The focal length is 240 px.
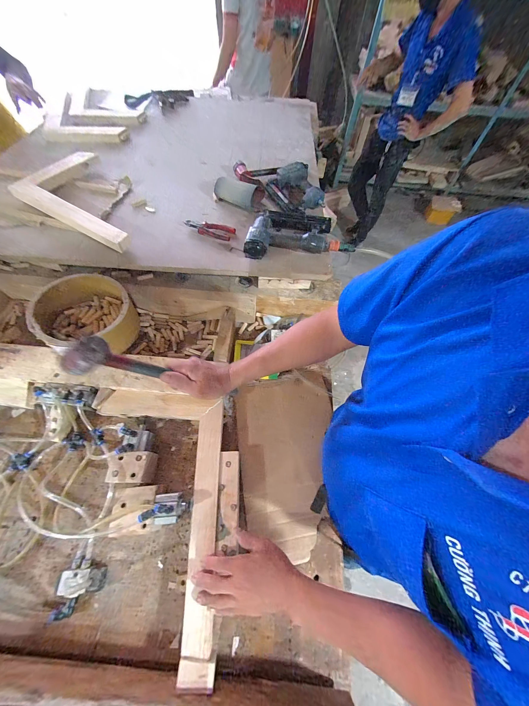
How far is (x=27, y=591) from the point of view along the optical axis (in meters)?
0.460

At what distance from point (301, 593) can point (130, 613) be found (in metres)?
0.343

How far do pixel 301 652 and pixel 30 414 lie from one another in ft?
2.665

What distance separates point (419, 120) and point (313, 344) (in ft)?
6.287

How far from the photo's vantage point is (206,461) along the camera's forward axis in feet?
1.802

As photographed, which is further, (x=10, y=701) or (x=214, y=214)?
(x=214, y=214)

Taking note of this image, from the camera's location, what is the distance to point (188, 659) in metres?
0.392

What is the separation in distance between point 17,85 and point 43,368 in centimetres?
122.5

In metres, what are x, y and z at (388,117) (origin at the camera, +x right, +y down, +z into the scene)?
(0.722, -1.368, 1.385)

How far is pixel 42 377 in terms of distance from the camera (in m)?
0.630

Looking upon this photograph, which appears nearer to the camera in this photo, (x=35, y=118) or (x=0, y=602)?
(x=0, y=602)

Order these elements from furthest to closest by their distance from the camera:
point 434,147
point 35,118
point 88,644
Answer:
1. point 434,147
2. point 35,118
3. point 88,644

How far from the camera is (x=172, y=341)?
74.4cm

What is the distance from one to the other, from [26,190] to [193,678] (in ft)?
4.192

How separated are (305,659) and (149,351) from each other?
0.755 m

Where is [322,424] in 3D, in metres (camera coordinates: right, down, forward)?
(0.158, 0.195, 0.647)

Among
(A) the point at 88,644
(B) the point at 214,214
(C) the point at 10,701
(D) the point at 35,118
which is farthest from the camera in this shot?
(D) the point at 35,118

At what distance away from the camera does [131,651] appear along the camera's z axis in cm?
42.6

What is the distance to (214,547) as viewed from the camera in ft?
1.525

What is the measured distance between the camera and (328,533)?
0.528 meters

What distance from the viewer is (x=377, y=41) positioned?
155.6 cm

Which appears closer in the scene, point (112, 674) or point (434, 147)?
point (112, 674)

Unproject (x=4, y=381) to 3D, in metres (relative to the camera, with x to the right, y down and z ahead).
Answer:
(-0.682, 0.075, 0.625)
